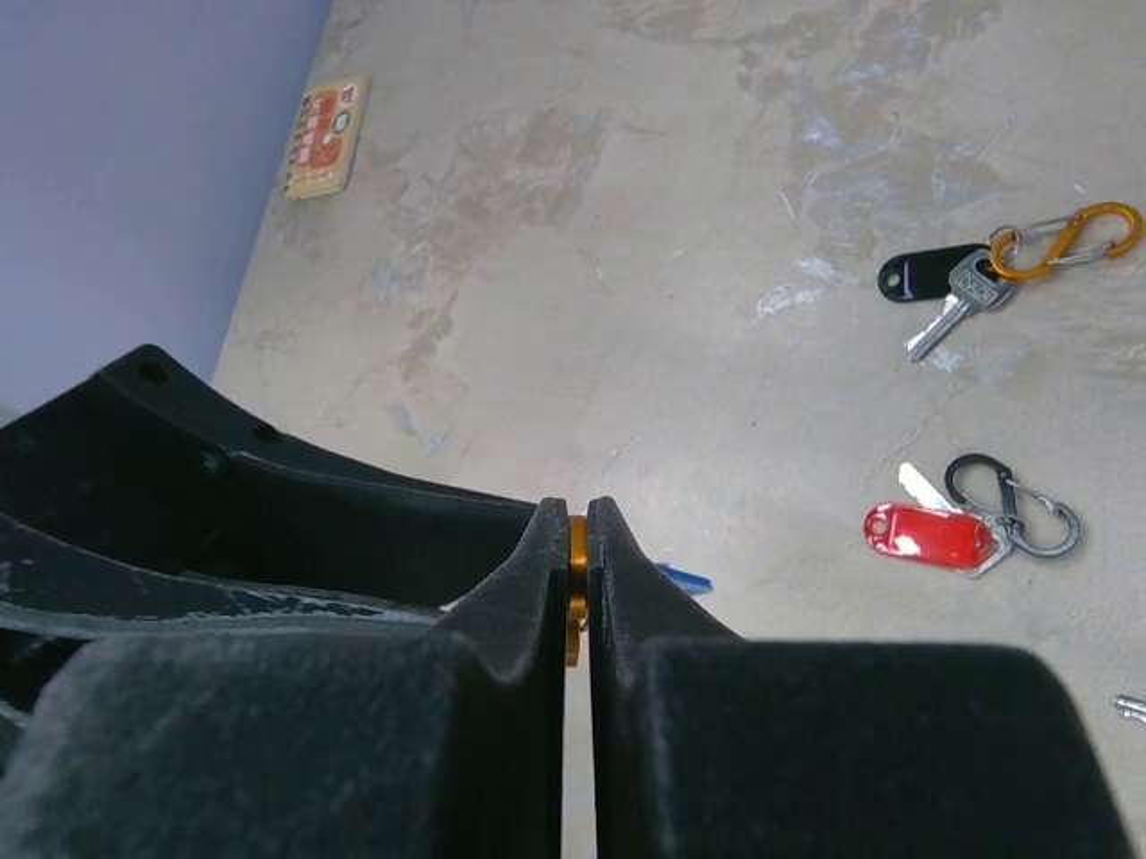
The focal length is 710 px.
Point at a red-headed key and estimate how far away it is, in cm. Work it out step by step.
Position in the image: (908, 532)
Endpoints: (925, 561), (933, 510)
Apparent size = √((933 - 925)² + (561 - 510)²) = 52 px
Physical size ≈ 2.1 cm
Distance from the camera = focal length × physical size / apparent size = 710 × 2.1 / 52 = 28.7 cm
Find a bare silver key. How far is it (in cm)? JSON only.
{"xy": [976, 294], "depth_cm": 29.2}
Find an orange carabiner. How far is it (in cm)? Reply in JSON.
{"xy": [1005, 242], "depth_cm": 28.7}
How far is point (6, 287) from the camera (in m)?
0.562
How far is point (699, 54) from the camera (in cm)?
40.6
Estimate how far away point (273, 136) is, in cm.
69.8
